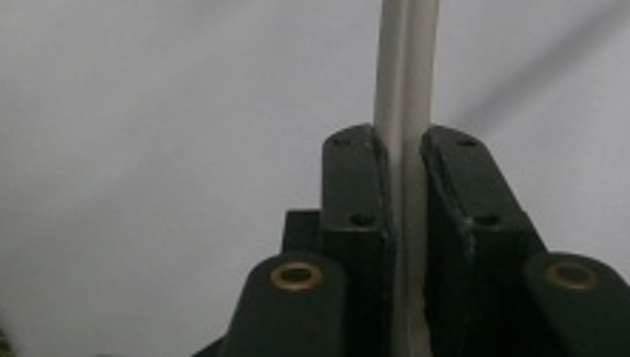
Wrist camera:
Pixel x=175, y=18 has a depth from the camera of 20.4 cm.
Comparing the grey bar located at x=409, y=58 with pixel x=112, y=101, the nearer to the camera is the grey bar located at x=409, y=58.
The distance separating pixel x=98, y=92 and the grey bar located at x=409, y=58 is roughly 13.4 cm.
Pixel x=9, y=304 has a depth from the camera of 17.6 cm.
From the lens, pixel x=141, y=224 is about 18.2 cm away.
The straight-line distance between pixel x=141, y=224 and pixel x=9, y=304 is 4.1 cm.
